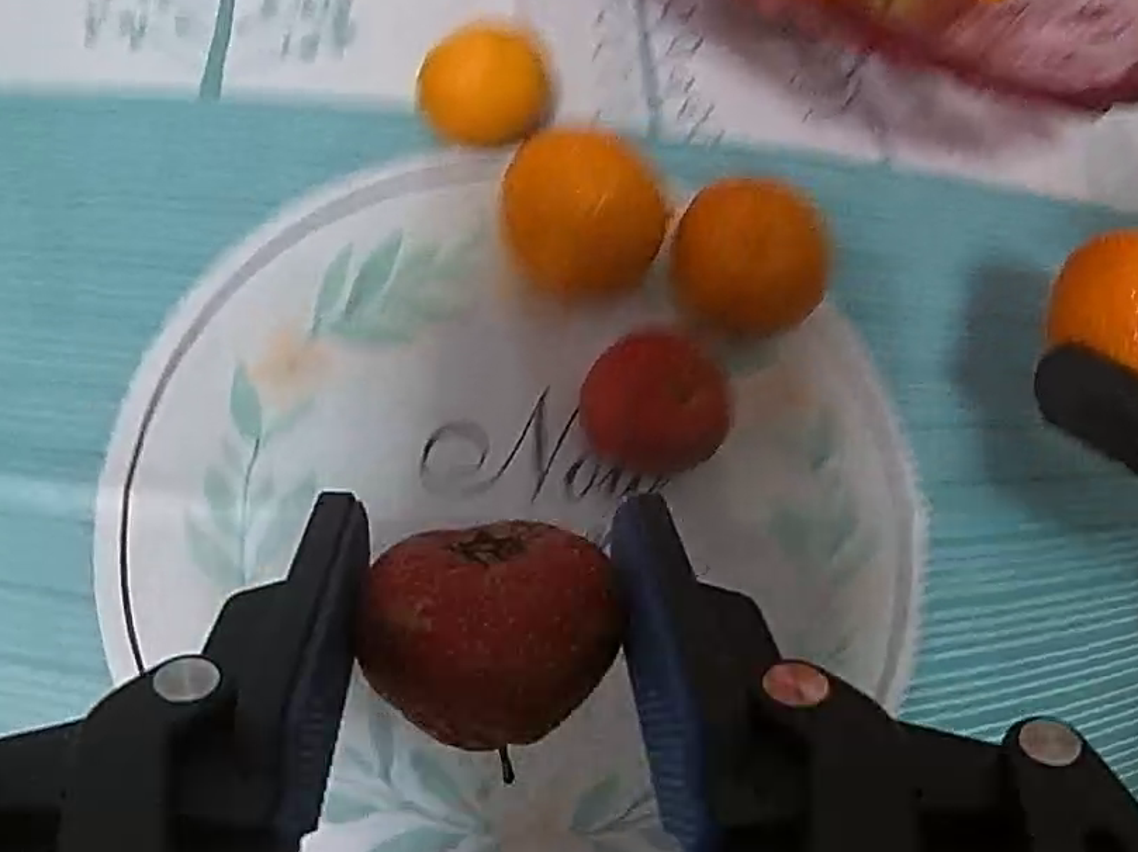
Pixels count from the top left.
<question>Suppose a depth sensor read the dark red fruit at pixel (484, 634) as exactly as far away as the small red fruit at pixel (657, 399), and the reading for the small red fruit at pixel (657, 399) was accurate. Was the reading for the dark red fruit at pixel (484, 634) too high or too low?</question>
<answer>too high</answer>
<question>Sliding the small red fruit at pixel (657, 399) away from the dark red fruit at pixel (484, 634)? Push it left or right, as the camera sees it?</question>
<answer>right</answer>
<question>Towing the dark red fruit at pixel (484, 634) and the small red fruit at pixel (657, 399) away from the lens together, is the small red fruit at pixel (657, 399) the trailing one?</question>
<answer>no</answer>
